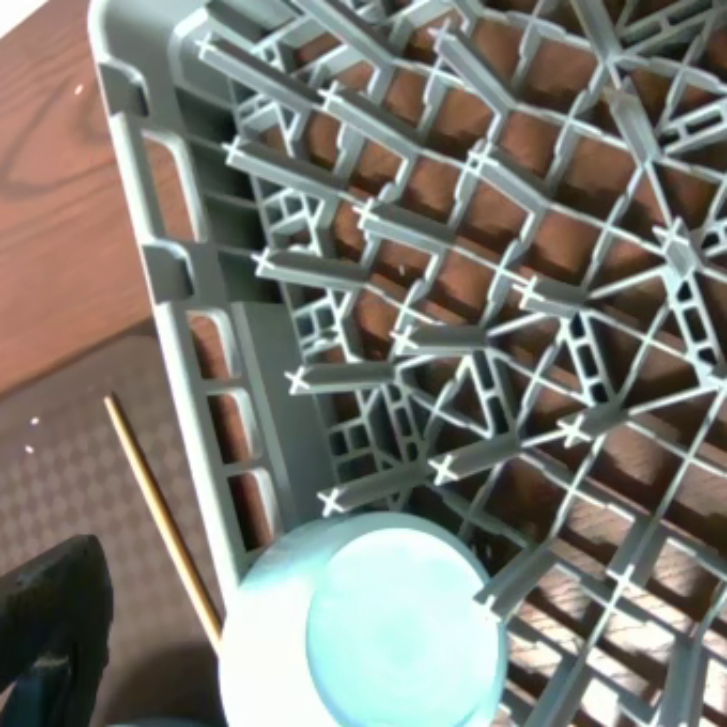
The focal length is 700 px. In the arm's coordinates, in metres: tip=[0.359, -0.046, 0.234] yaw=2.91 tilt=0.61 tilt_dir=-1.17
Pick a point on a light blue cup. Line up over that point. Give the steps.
Light blue cup: at (362, 640)
Where the gripper would land: (655, 445)
Offset right in the picture ≈ -0.096 m
Offset up in the picture ≈ -0.069 m
Picture right, in the arm's axes = (cos(yaw), sin(yaw)) = (cos(2.91), sin(2.91)) = (-0.973, 0.230)
Picture up, in the arm's axes = (-sin(yaw), cos(yaw)) = (-0.230, -0.973)
Move = offset right · picture right + offset up · picture up = -0.096 · (-0.973, 0.230) + (-0.069) · (-0.230, -0.973) = (0.109, 0.045) m
Goal = tip + move = (0.359, -0.046) + (0.109, 0.045) = (0.468, -0.001) m
Distance to move = √(0.109² + 0.045²) = 0.118 m
Lined up before moving (within 0.02 m)? 0.118 ≥ 0.02, so no
